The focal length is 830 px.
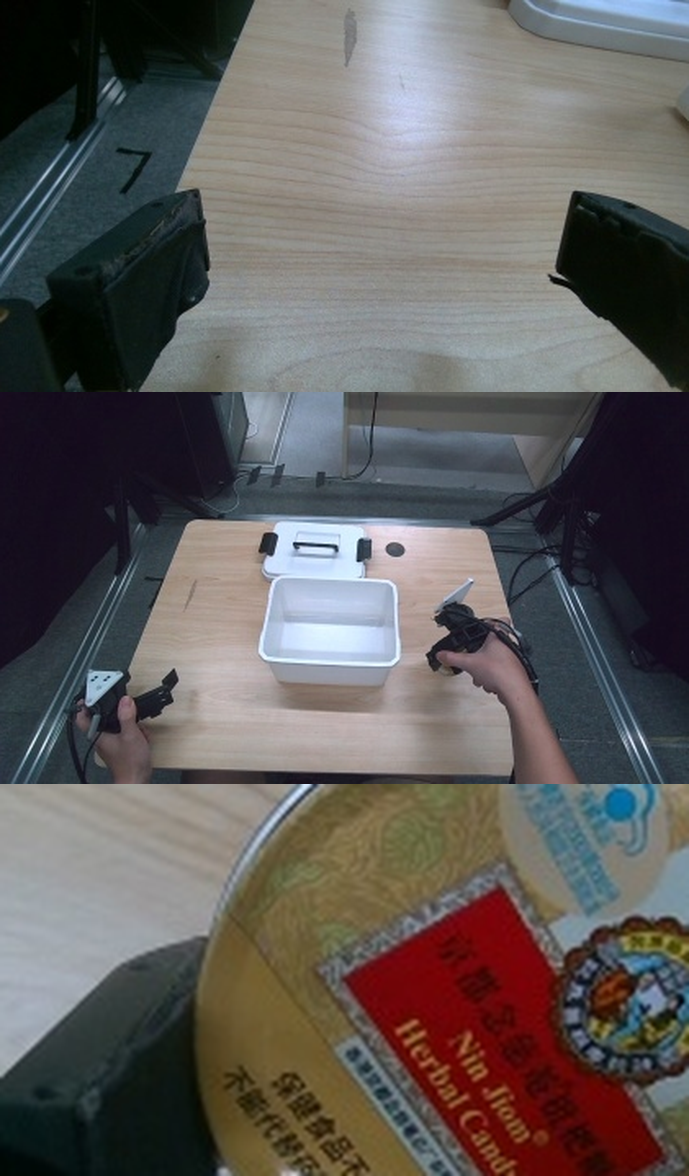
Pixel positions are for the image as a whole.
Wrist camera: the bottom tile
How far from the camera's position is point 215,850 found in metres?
0.157

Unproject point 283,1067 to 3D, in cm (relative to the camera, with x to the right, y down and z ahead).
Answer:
(-0.6, 0.9, 8.5)

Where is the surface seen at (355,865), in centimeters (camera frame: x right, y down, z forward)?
(0.1, -1.1, 7.6)

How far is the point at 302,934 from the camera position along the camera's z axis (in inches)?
3.13

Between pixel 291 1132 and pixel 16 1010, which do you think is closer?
pixel 291 1132

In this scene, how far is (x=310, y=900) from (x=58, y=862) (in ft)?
0.322

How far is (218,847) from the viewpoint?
0.515ft

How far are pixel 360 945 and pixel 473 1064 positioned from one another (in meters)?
0.016

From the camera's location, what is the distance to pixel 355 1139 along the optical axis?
0.283 feet

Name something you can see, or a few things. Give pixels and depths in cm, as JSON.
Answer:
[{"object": "round gold candy tin", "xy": [535, 1006], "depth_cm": 7.9}]

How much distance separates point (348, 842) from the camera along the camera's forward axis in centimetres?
7.6

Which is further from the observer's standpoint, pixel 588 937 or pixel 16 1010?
pixel 16 1010

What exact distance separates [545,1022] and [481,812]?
2.2cm

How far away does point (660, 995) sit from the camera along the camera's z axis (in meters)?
0.078

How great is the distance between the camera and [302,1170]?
88 millimetres

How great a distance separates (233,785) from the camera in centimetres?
15.3
